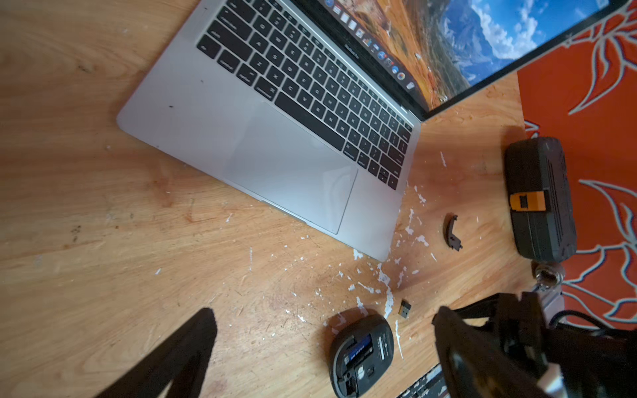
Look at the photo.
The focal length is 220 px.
Exercise: find the lateral displacement from the fingertips to the slim silver-grey laptop. (in millimeters) Answer: 36 mm left
How far past the fingertips, in the pointing direction, is the slim silver-grey laptop (millimeters)? Answer: 202 mm
From the wrist camera's point of view, how high or low is the slim silver-grey laptop relative to the gripper's aim (millimeters)? Answer: 67 mm up
